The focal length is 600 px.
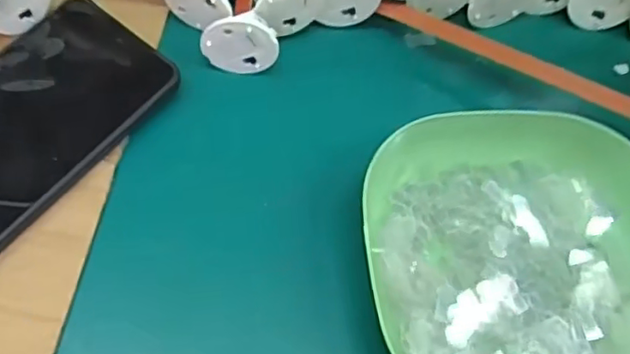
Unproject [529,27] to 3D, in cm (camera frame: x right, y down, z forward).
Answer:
(12.1, -8.6, 37.5)

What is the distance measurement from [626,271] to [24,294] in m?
0.27

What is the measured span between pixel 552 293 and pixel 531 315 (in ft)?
0.05

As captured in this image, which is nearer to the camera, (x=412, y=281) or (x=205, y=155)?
(x=412, y=281)

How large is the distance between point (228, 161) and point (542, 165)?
15.6 cm

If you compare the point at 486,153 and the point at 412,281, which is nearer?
the point at 412,281

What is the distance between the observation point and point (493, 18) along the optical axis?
14.15 inches

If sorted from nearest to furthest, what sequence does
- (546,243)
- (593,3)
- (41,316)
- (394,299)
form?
(41,316), (394,299), (546,243), (593,3)

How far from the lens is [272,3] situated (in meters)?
0.30

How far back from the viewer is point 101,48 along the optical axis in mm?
420

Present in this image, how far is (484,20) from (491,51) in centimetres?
2.9

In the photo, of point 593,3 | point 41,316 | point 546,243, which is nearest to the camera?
point 41,316

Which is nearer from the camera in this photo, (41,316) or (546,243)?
(41,316)

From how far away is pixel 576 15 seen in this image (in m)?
0.37

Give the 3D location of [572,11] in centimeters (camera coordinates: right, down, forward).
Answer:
(14.2, -9.3, 37.1)

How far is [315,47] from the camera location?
34.3 cm

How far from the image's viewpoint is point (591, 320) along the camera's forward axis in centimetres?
28.5

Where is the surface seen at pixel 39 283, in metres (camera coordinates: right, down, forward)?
(-0.120, 0.047, 0.248)

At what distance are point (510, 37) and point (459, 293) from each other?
171 millimetres

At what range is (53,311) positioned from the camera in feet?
0.80

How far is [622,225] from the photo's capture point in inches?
11.95

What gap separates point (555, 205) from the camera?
0.31 metres
